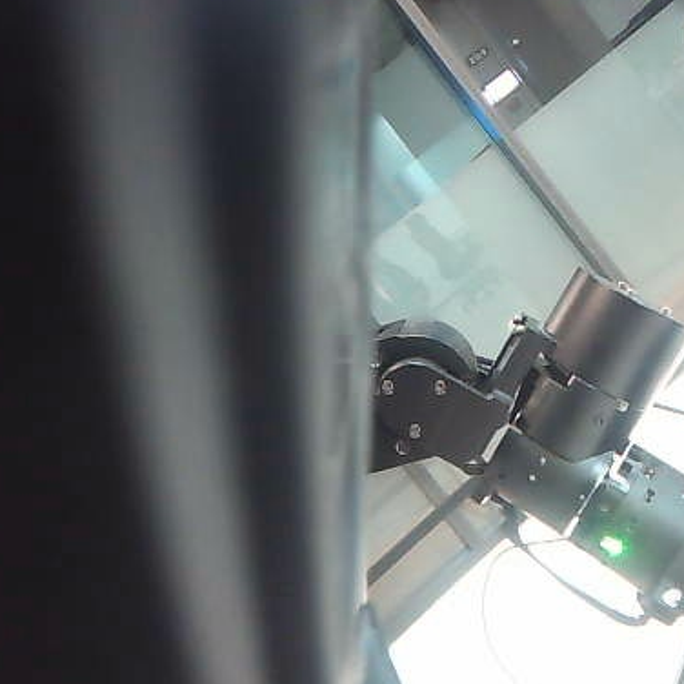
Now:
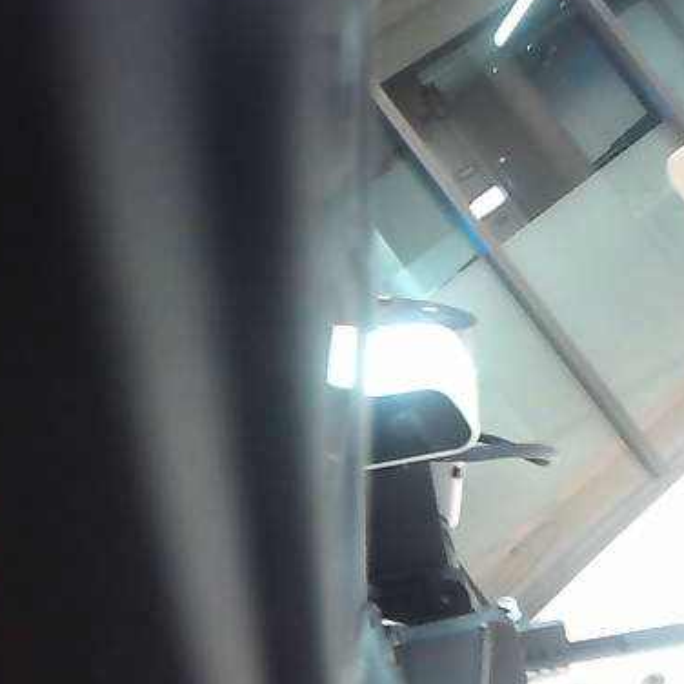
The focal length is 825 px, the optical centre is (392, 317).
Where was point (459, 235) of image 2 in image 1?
[471, 123]
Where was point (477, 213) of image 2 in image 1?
[490, 99]
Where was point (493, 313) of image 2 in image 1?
[507, 203]
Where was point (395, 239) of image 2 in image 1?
[405, 129]
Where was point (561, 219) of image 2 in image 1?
[576, 102]
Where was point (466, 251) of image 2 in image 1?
[478, 140]
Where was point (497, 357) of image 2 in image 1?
[511, 247]
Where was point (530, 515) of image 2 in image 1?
hidden
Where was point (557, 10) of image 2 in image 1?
out of view
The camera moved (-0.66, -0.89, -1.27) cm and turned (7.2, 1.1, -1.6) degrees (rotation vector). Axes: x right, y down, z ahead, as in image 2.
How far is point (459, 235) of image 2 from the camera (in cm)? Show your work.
Match in image 1: (471, 123)
Lens distortion: small
Without the rotation = (471, 123) rotated by (-7.2, -1.1, 1.6) degrees = (457, 232)
Shift in y = 232 - 235 = -3 px, too small to triangulate
Depth ~ 329.1 cm
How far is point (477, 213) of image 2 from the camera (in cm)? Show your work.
Match in image 1: (490, 99)
Lens distortion: small
Without the rotation = (490, 99) rotated by (-7.2, -1.1, 1.6) degrees = (476, 210)
Shift in y = 210 - 213 = -3 px, too small to triangulate
Depth ~ 331.7 cm
